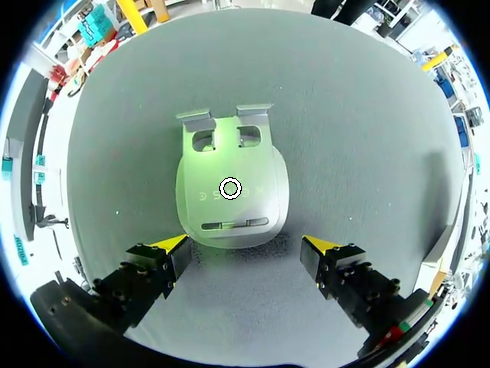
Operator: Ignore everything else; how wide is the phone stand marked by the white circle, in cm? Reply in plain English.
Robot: Close to 8.4 cm.
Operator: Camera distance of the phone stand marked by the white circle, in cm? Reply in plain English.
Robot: About 9.7 cm from the camera.
